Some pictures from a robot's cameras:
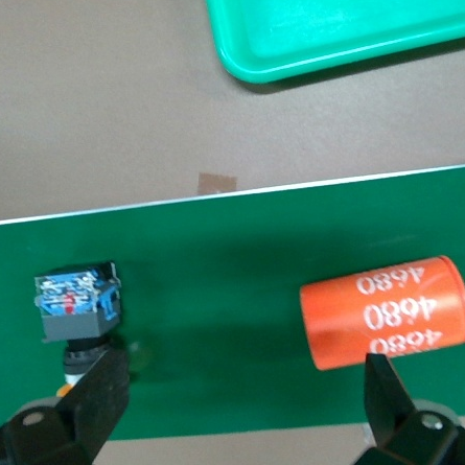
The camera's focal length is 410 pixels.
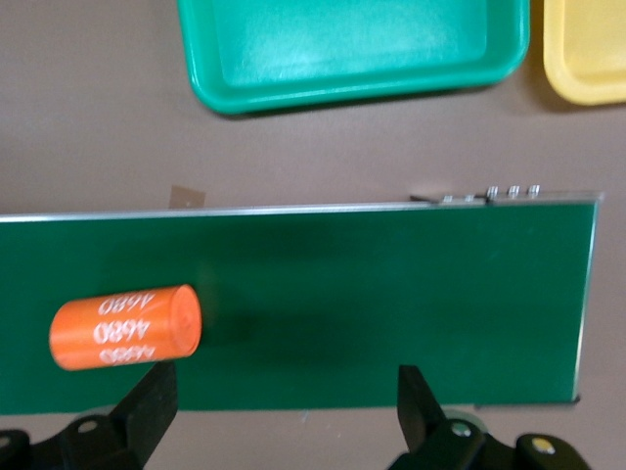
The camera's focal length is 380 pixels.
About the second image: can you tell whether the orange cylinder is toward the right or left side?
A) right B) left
B
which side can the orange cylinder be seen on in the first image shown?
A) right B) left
A
